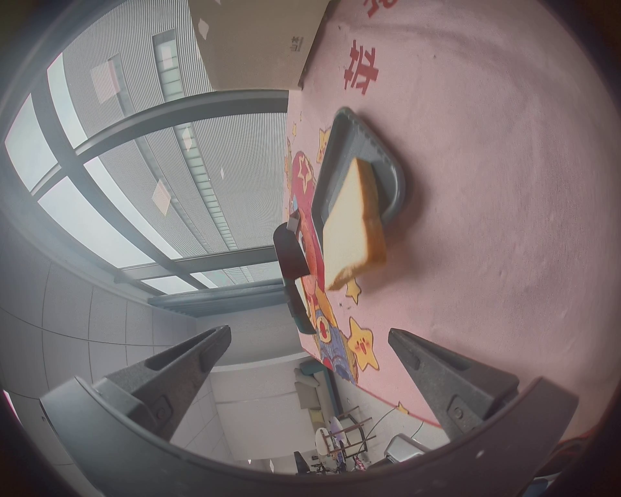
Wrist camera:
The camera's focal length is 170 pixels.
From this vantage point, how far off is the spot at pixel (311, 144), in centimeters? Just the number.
24.6
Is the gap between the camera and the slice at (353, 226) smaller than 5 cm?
nope
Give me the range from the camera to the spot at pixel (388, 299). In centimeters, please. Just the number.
12.0
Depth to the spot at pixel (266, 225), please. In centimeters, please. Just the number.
146.1
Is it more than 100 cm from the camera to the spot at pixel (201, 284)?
yep
